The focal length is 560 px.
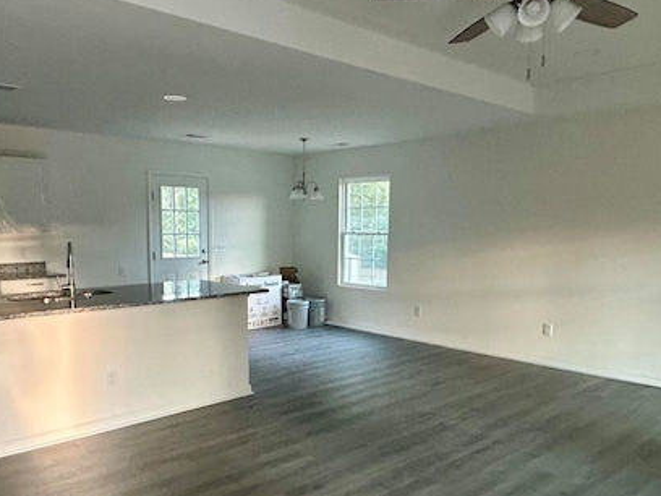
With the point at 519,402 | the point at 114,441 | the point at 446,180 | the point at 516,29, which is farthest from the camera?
the point at 446,180

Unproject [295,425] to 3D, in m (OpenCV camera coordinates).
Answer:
(-0.26, 1.31, 3.98)

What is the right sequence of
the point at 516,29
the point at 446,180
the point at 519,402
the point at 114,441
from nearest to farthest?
the point at 516,29, the point at 114,441, the point at 519,402, the point at 446,180

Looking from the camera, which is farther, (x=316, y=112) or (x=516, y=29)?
(x=316, y=112)

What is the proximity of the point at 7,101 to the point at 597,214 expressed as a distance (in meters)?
5.50

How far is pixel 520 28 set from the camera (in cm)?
271

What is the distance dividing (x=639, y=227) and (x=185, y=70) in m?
4.18

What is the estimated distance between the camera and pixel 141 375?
160 inches

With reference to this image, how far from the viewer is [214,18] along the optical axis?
2.97 meters

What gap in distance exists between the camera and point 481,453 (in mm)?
3561

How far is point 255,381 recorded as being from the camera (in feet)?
16.8

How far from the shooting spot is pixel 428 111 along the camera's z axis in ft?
17.3

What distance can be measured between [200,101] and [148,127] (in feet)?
5.17

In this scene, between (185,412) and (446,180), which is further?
(446,180)

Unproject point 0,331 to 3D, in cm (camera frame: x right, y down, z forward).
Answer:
(-209, 53, 339)

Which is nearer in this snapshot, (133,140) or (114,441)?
(114,441)

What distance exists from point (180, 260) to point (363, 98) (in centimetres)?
389

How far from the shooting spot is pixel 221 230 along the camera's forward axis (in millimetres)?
7918

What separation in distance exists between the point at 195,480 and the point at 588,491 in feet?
7.29

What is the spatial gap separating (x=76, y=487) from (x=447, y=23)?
3.55 meters

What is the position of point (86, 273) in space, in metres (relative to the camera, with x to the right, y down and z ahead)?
(-2.96, 0.31, 6.60)

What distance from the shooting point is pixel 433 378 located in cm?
531

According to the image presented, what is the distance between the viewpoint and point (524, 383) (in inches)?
205
